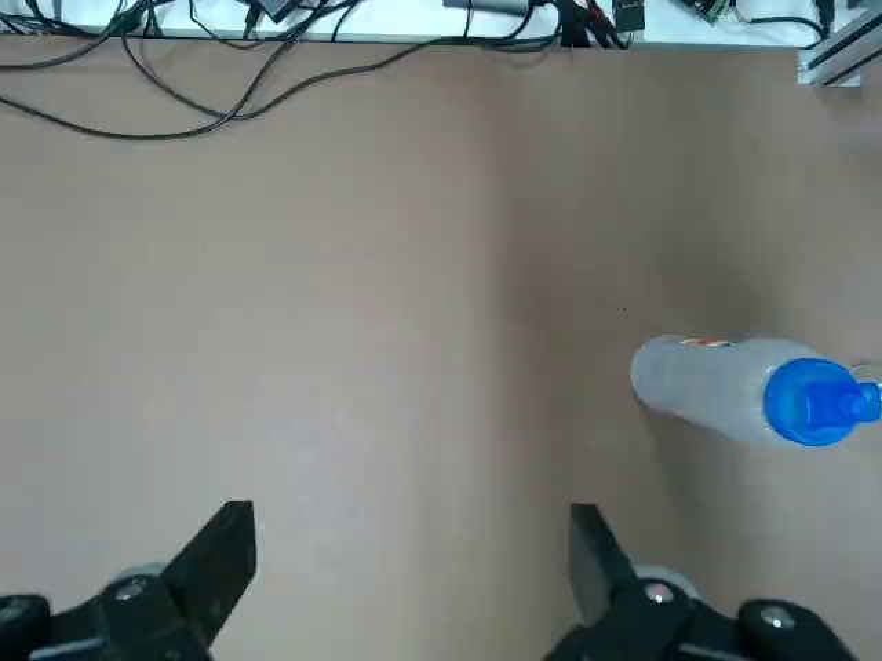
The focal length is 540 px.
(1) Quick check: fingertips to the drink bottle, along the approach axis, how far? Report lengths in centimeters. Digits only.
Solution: 25.6
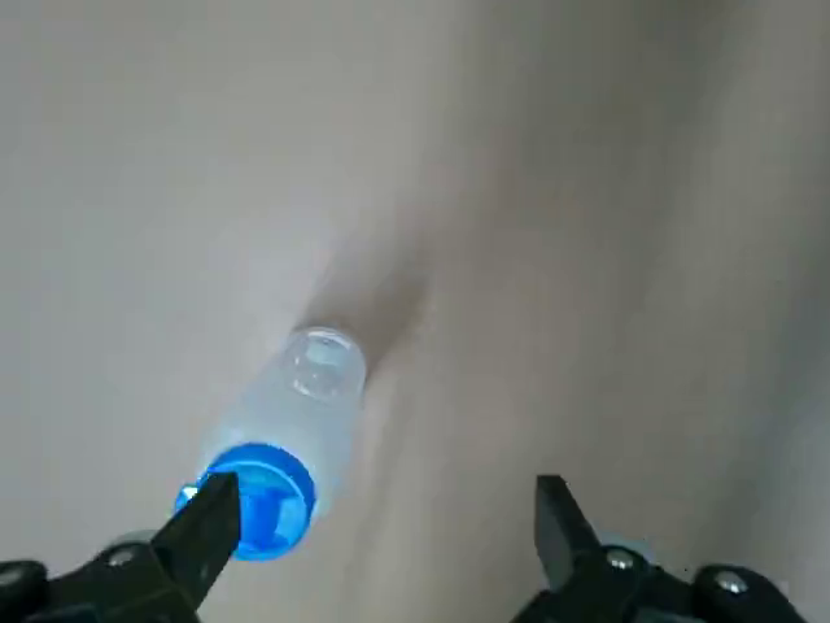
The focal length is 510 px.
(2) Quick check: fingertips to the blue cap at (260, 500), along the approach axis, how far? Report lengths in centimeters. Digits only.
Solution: 8.7
